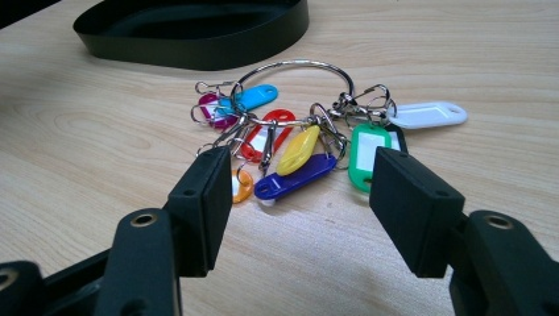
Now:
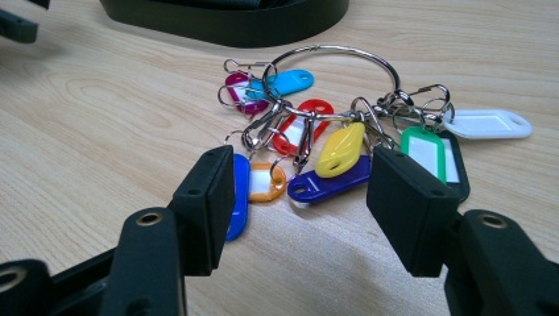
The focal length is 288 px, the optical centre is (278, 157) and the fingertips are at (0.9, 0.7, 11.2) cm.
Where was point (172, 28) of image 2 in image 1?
[149, 59]
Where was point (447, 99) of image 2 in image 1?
[387, 96]
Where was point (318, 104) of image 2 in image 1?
[282, 113]
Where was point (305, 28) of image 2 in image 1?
[269, 47]
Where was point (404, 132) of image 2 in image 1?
[354, 129]
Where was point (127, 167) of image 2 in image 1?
[112, 187]
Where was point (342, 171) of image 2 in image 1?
[296, 168]
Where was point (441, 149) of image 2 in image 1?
[388, 141]
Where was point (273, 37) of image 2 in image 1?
[240, 58]
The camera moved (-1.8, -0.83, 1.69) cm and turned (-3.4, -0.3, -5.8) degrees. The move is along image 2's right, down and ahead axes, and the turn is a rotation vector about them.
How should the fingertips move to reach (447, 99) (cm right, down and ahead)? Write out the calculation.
Same point in image 1: (387, 96)
Lens distortion: small
With the camera's turn undone = (387, 96) rotated by (3.4, 0.3, 5.8) degrees = (397, 89)
Shift in x = 397 - 447 = -50 px
Pixels from centre = 397 - 278 = 119 px
Depth = (focal length * move right - pixels from centre * move ahead) / shift = (288 * (-1.8) - 119 * 1.69) / (-50) = (-518.4 - 201.11) / (-50) = -719.51 / (-50) = 14.4 cm
Right of the camera = (x - centre x) * depth / focal length = (447 - 278) * 14.4 / 288 = 8.4 cm
Down from the camera = (y - centre y) * depth / focal length = (99 - 157) * 14.4 / 288 = -2.9 cm
Offset = (right, down, depth) - fingertips = (8.4, -2.9, 14.4) - (0.9, 0.7, 11.2) = (7.5, -3.6, 3.2) cm
If I closed now, would that point be between the fingertips? no
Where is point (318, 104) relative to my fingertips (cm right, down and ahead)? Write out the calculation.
Same point in image 1: (282, 113)
Lens distortion: small
With the camera's turn undone = (282, 113) rotated by (3.4, 0.3, 5.8) degrees = (289, 96)
Shift in x = 289 - 318 = -29 px
Pixels from centre = 289 - 278 = 11 px
Depth = (focal length * move right - pixels from centre * move ahead) / shift = (288 * (-1.8) - 11 * 1.69) / (-29) = (-518.4 - 18.59) / (-29) = -536.99 / (-29) = 18.5 cm
Right of the camera = (x - centre x) * depth / focal length = (318 - 278) * 18.5 / 288 = 2.6 cm
Down from the camera = (y - centre y) * depth / focal length = (104 - 157) * 18.5 / 288 = -3.4 cm
Offset = (right, down, depth) - fingertips = (2.6, -3.4, 18.5) - (0.9, 0.7, 11.2) = (1.7, -4.1, 7.3) cm
If I closed now, would that point be between the fingertips? no
